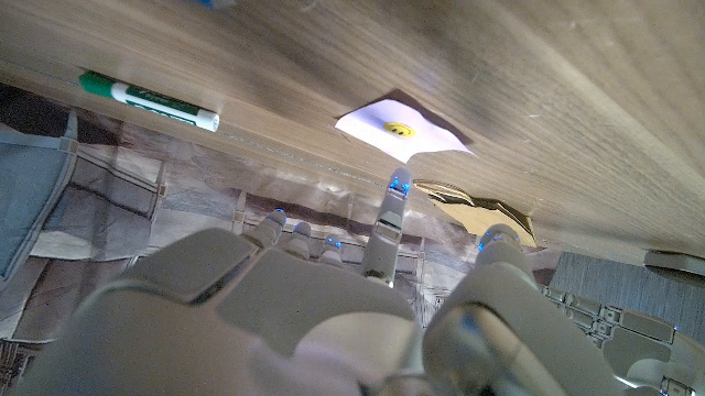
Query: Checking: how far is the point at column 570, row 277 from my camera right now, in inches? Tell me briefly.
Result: In this image, the depth of the point at column 570, row 277 is roughly 43.5 inches.
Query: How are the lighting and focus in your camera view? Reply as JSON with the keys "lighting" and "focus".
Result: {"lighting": "uneven, with a bright upper area and dimmer spots", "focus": "somewhat soft"}
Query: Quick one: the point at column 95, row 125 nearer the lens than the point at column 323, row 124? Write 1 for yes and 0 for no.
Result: 0
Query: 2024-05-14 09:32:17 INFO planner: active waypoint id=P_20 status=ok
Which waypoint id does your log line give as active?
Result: The active waypoint id is P_20.
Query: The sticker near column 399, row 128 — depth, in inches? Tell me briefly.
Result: The sticker near column 399, row 128 lies at roughly 6.8 inches from the camera.
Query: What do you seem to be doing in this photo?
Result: Reaching for paper on a table
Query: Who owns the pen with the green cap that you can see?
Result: Can't tell from the photo
